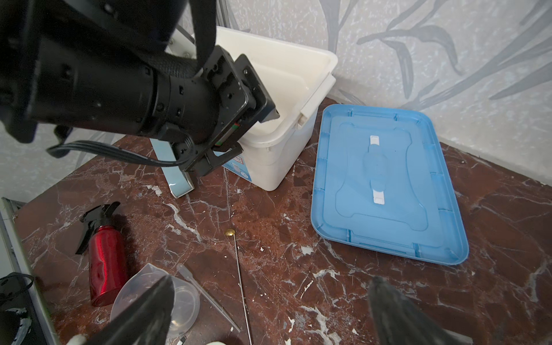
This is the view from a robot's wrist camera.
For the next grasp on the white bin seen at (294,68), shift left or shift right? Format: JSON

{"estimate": "right"}

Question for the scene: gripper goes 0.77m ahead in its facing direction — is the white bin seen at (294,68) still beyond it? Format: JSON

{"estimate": false}

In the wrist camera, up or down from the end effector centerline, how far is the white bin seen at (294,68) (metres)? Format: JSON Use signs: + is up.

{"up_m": 0.088}

